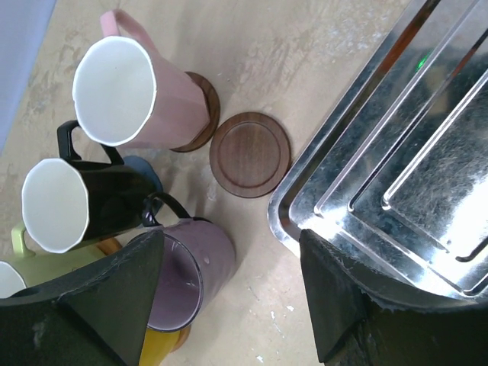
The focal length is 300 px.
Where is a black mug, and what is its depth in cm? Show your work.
Pixel: (78, 201)
Opposite edges: (34, 166), (124, 231)
Size in the image = sqrt((124 - 34)^2 + (231 - 166)^2) = 111 px
Physical size: about 10.0 cm
Distance from the camera = focal length * physical size / size in the image = 300 * 10.0 / 111 = 27.0 cm
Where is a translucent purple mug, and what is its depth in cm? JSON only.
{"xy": [199, 261], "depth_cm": 24.8}
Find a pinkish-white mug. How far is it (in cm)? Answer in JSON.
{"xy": [136, 102], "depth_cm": 29.0}
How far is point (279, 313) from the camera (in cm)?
31.6
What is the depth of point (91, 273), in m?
0.088
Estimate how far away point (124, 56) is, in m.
0.245
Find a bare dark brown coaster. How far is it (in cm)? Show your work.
Pixel: (249, 148)
Opposite edges: (234, 193), (266, 116)
Size in the image = sqrt((266 - 234)^2 + (193 - 116)^2) = 83 px
Physical size: about 8.8 cm
Distance from the camera = focal length * physical size / size in the image = 300 * 8.8 / 83 = 31.8 cm
